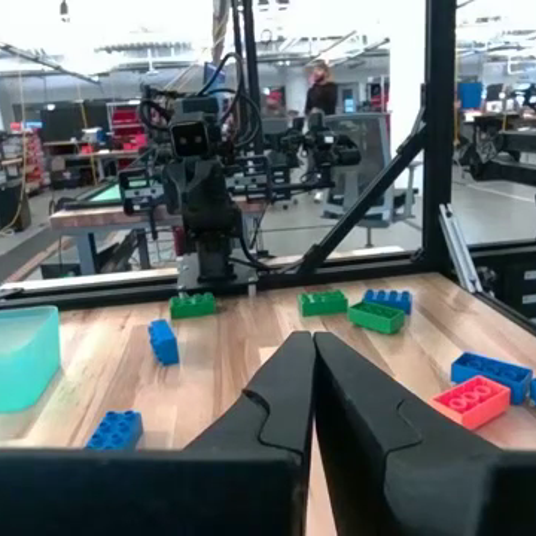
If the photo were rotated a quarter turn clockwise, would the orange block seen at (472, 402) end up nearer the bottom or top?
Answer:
bottom
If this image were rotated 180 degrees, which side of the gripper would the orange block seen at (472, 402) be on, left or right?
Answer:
left
